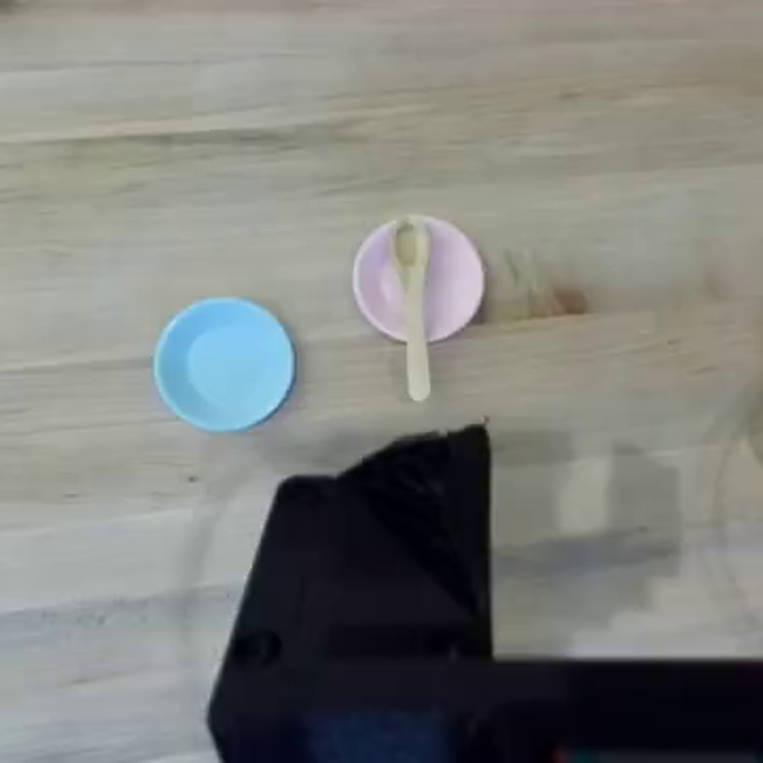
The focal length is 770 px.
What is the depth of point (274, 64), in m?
0.48
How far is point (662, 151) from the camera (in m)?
0.51
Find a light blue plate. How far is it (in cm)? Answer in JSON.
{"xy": [223, 350], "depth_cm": 45.5}
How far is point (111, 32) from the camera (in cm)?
47.6
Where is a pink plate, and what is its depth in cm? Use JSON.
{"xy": [452, 297], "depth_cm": 47.2}
